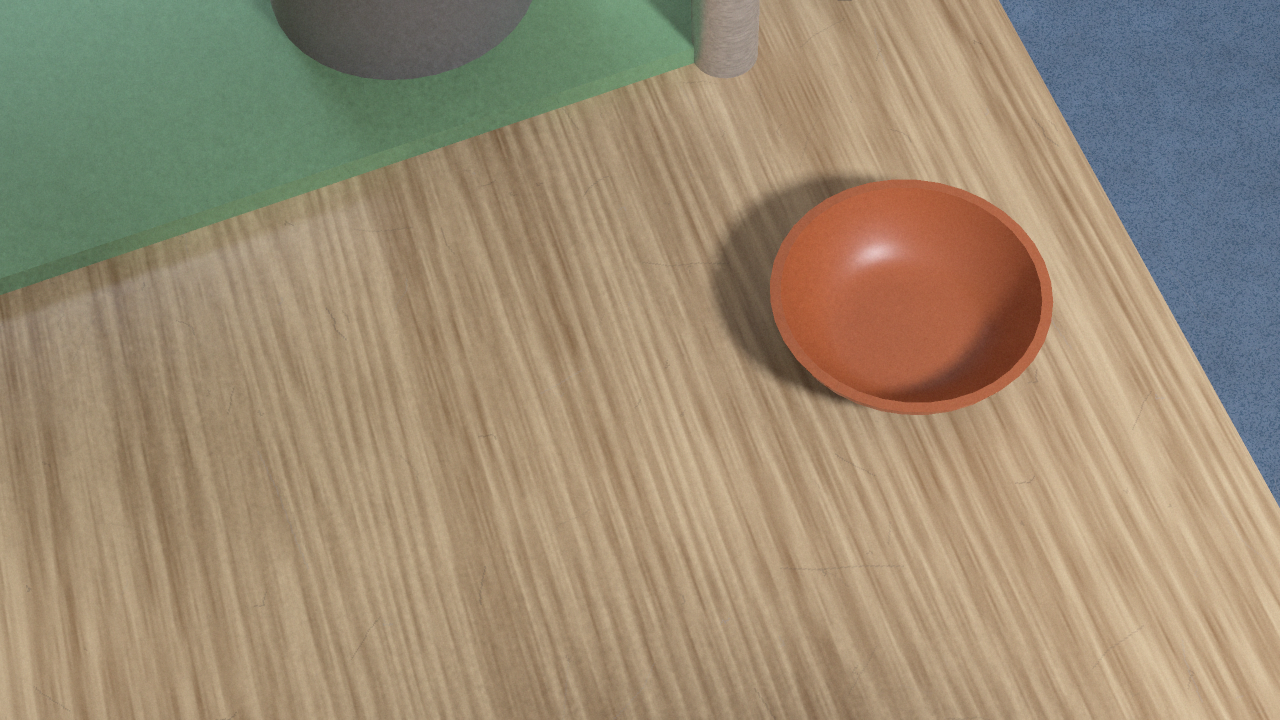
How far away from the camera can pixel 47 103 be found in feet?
2.000

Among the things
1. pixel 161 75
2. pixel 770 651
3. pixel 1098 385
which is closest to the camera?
pixel 770 651

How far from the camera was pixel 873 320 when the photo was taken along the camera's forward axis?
56.2 centimetres

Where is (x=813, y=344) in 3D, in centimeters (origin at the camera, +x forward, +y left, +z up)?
(55.2, -4.8, 0.4)

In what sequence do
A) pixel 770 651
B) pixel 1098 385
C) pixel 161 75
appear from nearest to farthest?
1. pixel 770 651
2. pixel 1098 385
3. pixel 161 75

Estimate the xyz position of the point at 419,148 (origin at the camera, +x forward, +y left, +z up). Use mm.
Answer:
(602, 67, 64)

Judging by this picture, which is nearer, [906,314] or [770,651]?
[770,651]

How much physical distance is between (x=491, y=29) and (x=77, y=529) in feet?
0.644

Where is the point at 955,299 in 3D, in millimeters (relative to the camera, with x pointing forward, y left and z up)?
(565, -90, 17)

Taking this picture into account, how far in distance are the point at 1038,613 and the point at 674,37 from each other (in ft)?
0.708

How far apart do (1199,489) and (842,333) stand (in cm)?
10.6

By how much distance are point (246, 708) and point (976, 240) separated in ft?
0.785

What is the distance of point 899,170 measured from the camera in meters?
0.596

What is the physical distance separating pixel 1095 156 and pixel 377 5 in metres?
1.241

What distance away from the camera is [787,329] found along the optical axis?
0.539 meters

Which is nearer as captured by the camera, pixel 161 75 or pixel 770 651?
pixel 770 651

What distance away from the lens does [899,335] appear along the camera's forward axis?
1.835 ft

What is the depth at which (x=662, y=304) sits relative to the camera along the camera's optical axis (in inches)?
22.52

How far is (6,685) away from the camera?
514 mm

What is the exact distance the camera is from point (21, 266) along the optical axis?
1.892 feet

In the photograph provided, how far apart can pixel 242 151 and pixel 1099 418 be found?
0.868ft

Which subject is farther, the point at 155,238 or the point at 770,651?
the point at 155,238

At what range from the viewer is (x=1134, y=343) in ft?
1.838
